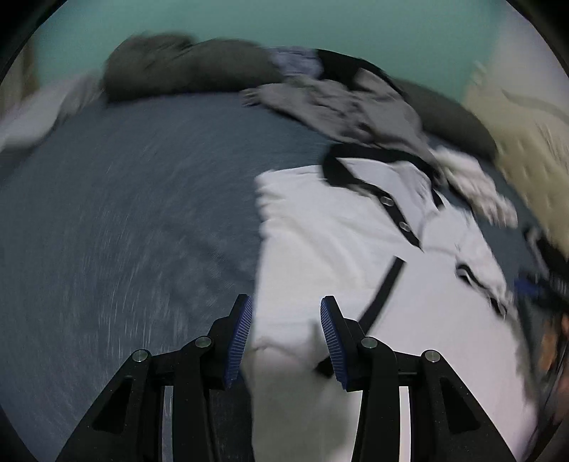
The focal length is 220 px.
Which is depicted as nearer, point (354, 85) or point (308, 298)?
point (308, 298)

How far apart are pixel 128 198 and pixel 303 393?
0.294 meters

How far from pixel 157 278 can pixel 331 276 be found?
0.162 m

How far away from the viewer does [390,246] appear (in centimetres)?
24.9

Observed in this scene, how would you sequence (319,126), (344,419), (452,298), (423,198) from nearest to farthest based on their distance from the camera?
1. (344,419)
2. (452,298)
3. (423,198)
4. (319,126)

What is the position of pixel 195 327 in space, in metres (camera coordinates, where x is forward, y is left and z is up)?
(0.157, 0.073, -0.070)

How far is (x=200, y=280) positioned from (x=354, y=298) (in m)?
0.141

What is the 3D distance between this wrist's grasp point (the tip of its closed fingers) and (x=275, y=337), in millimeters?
50

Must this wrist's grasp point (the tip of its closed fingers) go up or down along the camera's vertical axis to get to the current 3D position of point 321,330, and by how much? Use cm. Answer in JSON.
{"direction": "down", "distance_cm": 3.9}

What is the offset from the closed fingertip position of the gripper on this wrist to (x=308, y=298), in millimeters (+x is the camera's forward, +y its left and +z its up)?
(52, -20, -14)

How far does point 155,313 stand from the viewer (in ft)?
0.509

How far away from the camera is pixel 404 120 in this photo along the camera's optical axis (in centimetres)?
45.6

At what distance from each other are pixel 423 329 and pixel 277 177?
0.263m

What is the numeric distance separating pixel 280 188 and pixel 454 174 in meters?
0.463

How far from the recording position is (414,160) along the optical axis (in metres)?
0.349

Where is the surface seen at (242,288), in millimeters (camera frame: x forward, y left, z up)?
(189, 38, -42)

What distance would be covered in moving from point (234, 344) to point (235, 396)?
3.60 inches

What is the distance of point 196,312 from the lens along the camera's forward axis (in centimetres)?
16.5

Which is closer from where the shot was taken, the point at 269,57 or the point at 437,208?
the point at 437,208

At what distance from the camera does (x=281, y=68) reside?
496 mm

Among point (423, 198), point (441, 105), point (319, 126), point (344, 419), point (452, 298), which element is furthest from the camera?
point (441, 105)

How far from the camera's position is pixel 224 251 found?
0.209m

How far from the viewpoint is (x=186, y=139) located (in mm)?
343

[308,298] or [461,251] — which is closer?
[308,298]

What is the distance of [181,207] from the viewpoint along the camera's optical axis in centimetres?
23.7

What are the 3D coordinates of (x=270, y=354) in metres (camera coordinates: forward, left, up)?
(0.152, 0.012, -0.087)

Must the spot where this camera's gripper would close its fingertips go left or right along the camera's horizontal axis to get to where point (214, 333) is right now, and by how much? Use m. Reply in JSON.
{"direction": "left", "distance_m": 0.029}
